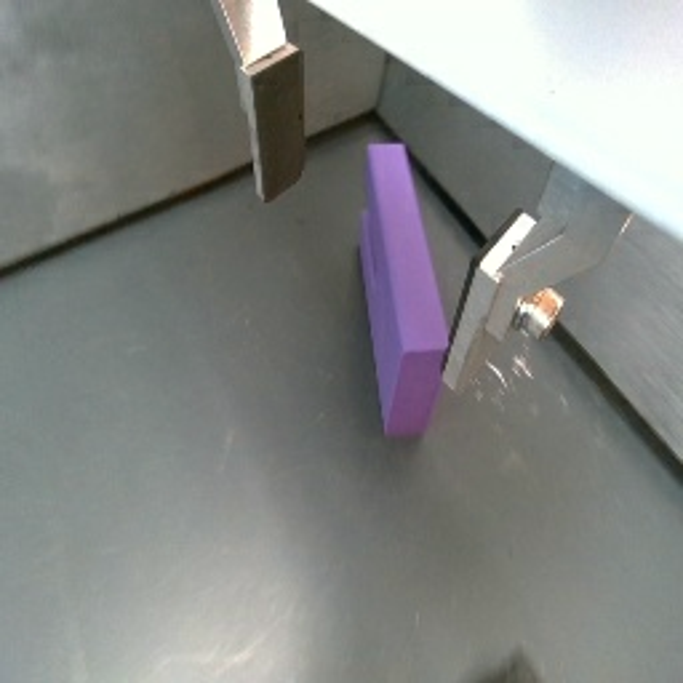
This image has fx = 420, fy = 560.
Range to pixel (510, 388) in centimeters? Just the number. -> 21.5
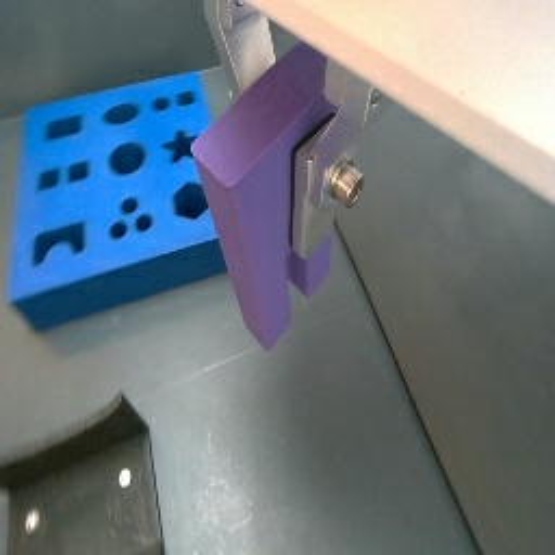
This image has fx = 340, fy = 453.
Range to pixel (228, 133) in centimeters? Just the number. -> 11.9
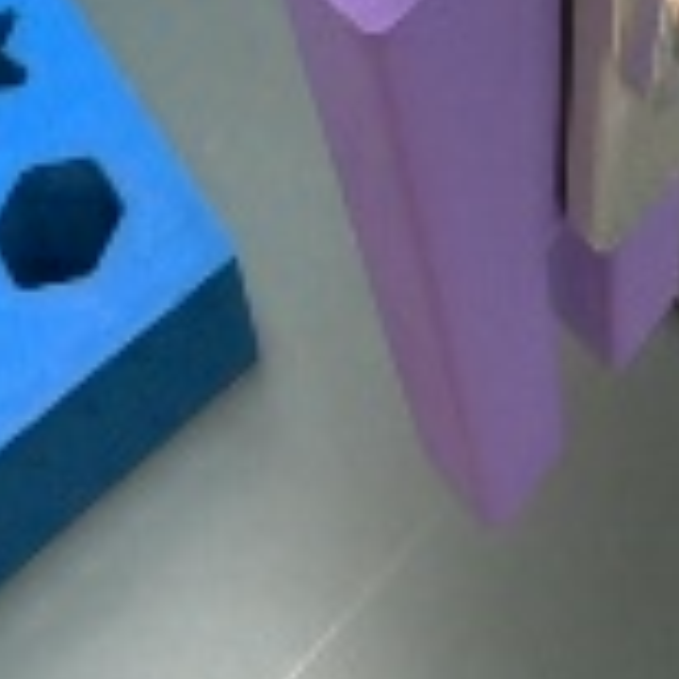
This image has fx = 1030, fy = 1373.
Range to pixel (675, 3) in centimeters? Just the number. -> 11.7
